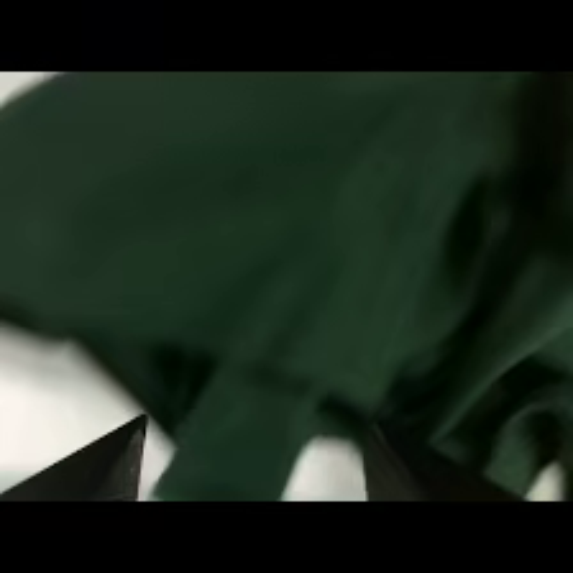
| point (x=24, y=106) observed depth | 0.244 m |
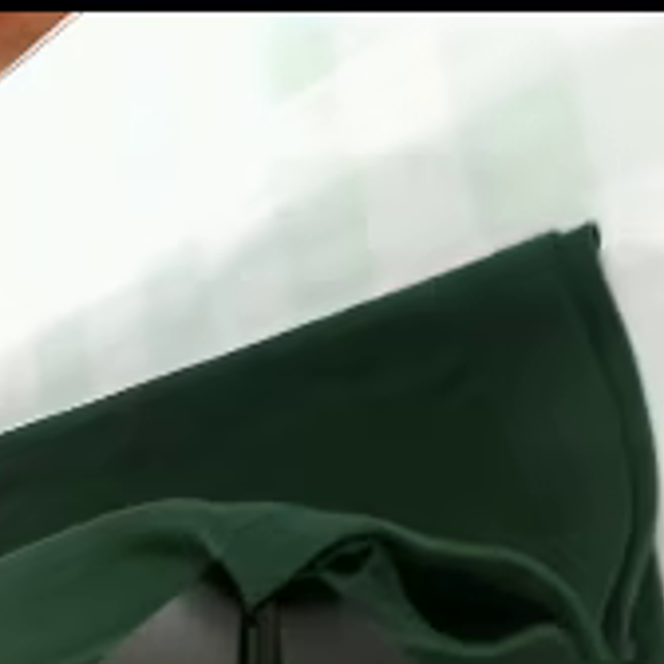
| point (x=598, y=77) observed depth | 0.279 m |
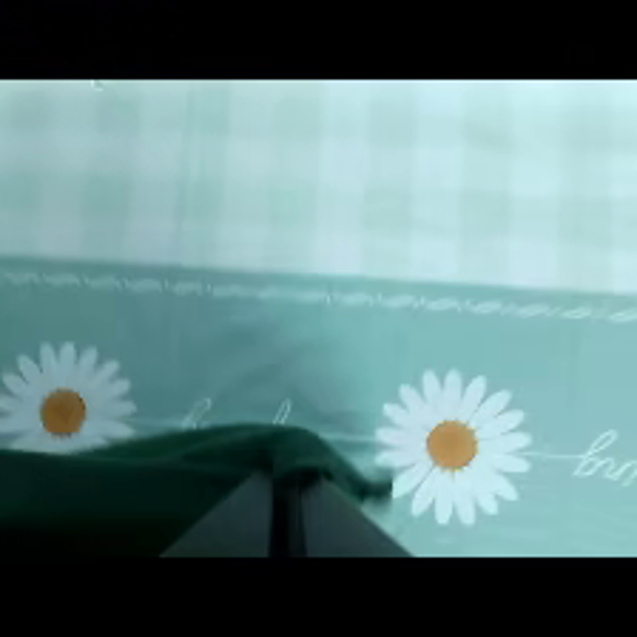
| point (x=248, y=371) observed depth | 0.548 m |
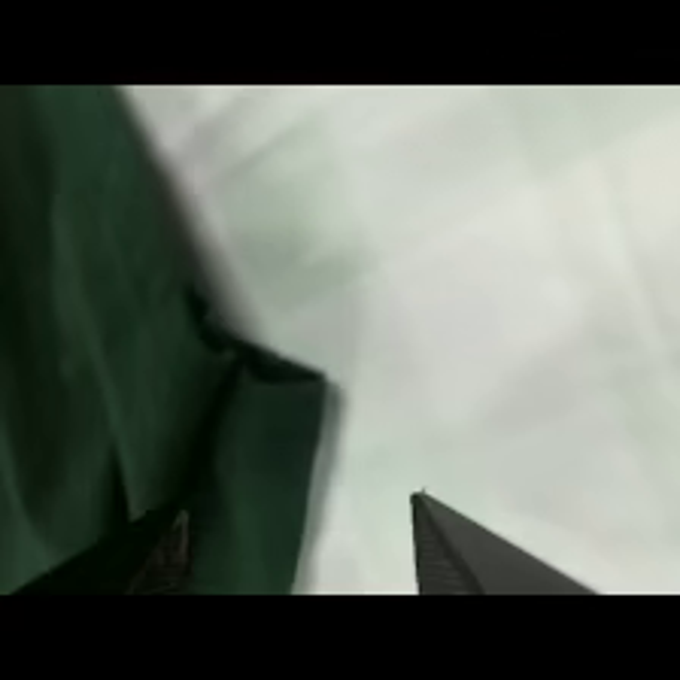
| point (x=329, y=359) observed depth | 0.188 m |
